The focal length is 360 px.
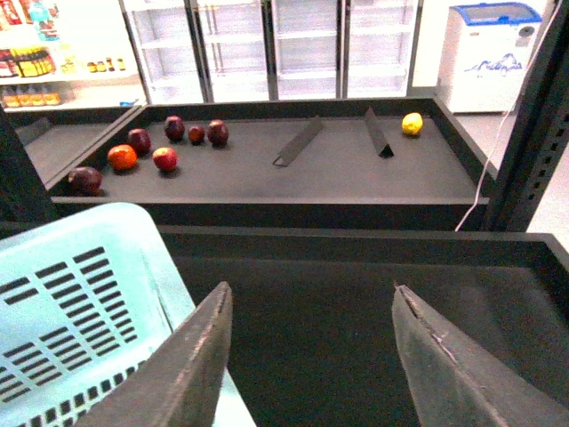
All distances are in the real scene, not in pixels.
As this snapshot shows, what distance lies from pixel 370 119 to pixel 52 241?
46.77 inches

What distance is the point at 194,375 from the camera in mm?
68

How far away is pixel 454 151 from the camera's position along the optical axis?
3.535 feet

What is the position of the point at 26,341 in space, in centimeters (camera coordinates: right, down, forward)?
(-23.8, 11.3, 32.2)

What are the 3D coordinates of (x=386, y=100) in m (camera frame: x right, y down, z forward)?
(0.383, -0.444, 1.331)

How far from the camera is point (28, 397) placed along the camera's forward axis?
360 mm

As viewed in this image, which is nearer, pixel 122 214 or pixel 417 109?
pixel 122 214

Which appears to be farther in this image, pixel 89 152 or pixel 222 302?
pixel 89 152

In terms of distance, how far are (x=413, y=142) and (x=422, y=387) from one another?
1178 millimetres

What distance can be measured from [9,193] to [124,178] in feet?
1.074

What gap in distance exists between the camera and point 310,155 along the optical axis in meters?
1.129

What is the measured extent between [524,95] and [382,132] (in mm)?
553

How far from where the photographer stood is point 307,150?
1162 mm

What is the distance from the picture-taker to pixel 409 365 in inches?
3.50

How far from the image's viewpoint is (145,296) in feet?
1.189

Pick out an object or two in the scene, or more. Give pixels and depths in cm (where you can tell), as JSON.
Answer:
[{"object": "dark display shelf", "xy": [338, 170]}, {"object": "orange fruit", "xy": [123, 157], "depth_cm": 111.2}, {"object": "yellow fruit", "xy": [411, 123], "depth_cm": 118.9}, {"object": "black post", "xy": [533, 133], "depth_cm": 60.7}, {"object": "chest freezer", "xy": [489, 45]}]

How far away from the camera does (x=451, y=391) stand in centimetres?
7.1

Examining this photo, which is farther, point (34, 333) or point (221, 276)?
point (221, 276)
